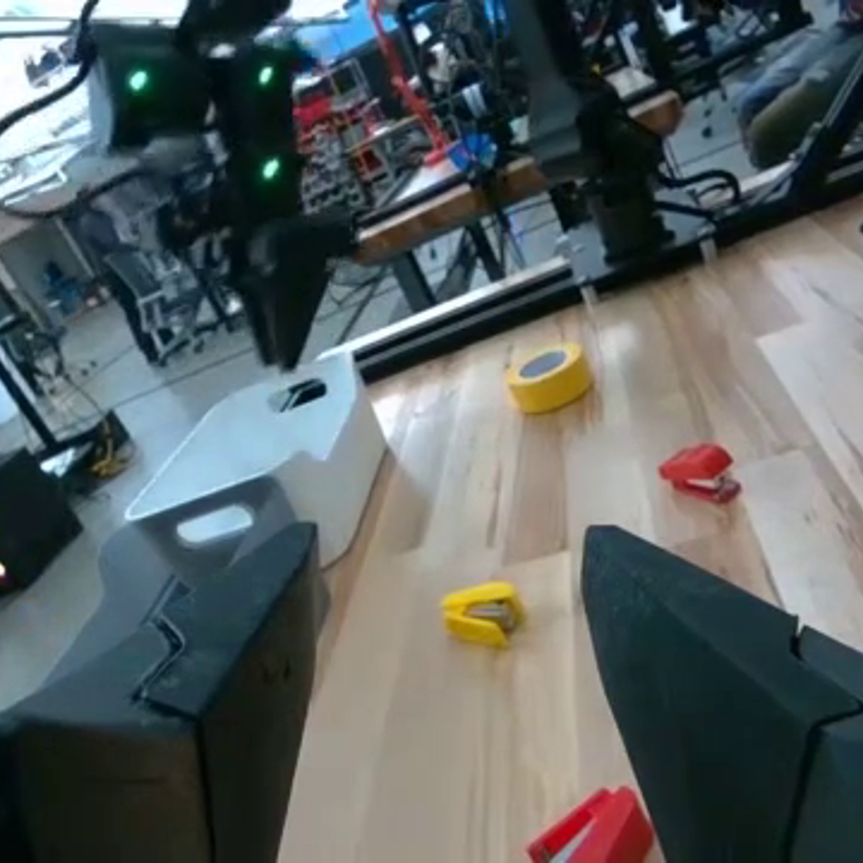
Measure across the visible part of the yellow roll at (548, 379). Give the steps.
True size: about 5.9 cm
Edges: (513, 397), (586, 361)
Size in the image = sqrt((586 - 513)^2 + (397 - 361)^2) = 81 px
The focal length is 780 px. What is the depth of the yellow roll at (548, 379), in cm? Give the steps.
Depth = focal length * true size / size in the image = 780 * 5.9 / 81 = 56.8 cm
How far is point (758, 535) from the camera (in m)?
0.358
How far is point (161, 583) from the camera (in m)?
0.526
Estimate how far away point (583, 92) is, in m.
0.645
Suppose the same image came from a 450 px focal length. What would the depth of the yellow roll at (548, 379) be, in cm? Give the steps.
Depth = focal length * true size / size in the image = 450 * 5.9 / 81 = 32.8 cm
